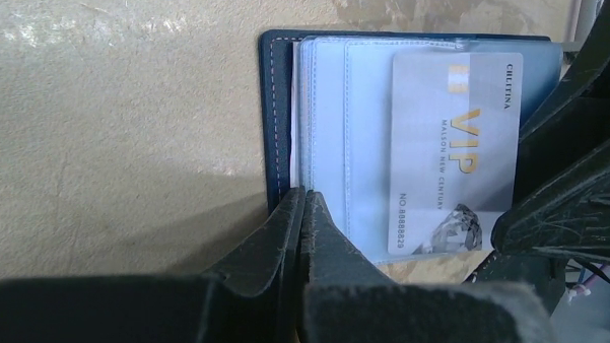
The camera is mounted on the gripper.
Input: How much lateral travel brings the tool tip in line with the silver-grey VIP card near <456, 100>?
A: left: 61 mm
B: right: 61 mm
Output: B
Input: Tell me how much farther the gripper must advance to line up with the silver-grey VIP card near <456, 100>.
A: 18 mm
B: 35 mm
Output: B
